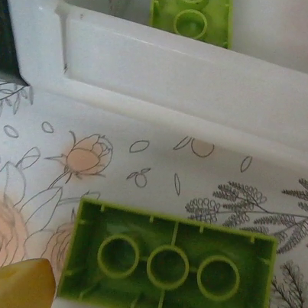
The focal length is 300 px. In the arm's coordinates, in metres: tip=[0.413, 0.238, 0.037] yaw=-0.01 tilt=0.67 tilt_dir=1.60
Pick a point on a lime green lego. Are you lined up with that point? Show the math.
Lime green lego: pixel (166, 266)
Spot straight below the gripper: (184, 271)
Error right in the image ≈ -0.006 m
Error up in the image ≈ 0.001 m
Image right, in the arm's axes = (cos(yaw), sin(yaw)) = (cos(-0.01), sin(-0.01)) = (1.000, -0.010)
Image up, in the arm's axes = (-sin(yaw), cos(yaw)) = (0.010, 1.000)
Move = error right × image right + error up × image up = -0.006 × (1.000, -0.010) + 0.001 × (0.010, 1.000) = (-0.006, 0.001) m
Goal = tip + move = (0.413, 0.238) + (-0.006, 0.001) = (0.407, 0.239) m
Length of the move = √((-0.006)² + 0.001²) = 0.006 m
Lined up (within 0.02 m)? 0.006 < 0.02, so yes
